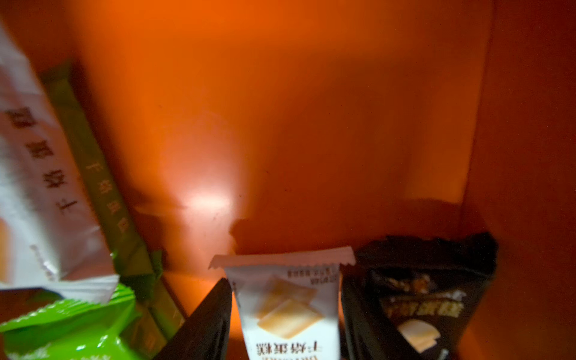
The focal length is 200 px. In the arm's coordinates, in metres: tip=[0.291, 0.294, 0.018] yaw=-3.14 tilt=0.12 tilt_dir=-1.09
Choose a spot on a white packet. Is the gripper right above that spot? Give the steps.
White packet: at (285, 286)
Spot straight below the gripper: (285, 291)
Gap right in the picture ≈ 0.000 m
Gap up in the picture ≈ 0.012 m
Picture right, in the arm's axes = (cos(yaw), sin(yaw)) = (cos(-3.14), sin(-3.14)) = (-1.000, -0.002)
Picture up, in the arm's axes = (-sin(yaw), cos(yaw)) = (0.002, -1.000)
Move = gap right * picture right + gap up * picture up = 0.000 * (-1.000, -0.002) + 0.012 * (0.002, -1.000) = (0.000, -0.012) m
Goal = tip + move = (0.291, 0.294) + (0.000, -0.012) = (0.291, 0.282) m
Distance to move = sqrt(0.000^2 + (-0.012)^2) = 0.012 m
Lined up (within 0.02 m)? 0.012 < 0.02, so yes
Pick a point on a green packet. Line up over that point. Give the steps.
Green packet: at (130, 259)
Spot straight below the gripper: (285, 291)
Gap right in the picture ≈ -0.060 m
Gap up in the picture ≈ 0.024 m
Picture right, in the arm's axes = (cos(yaw), sin(yaw)) = (cos(-3.14), sin(-3.14)) = (-1.000, -0.002)
Picture up, in the arm's axes = (-sin(yaw), cos(yaw)) = (0.002, -1.000)
Move = gap right * picture right + gap up * picture up = -0.060 * (-1.000, -0.002) + 0.024 * (0.002, -1.000) = (0.060, -0.024) m
Goal = tip + move = (0.291, 0.294) + (0.060, -0.024) = (0.351, 0.270) m
Distance to move = sqrt(0.060^2 + (-0.024)^2) = 0.065 m
Lined up before moving (within 0.02 m)? 0.065 >= 0.02, so no
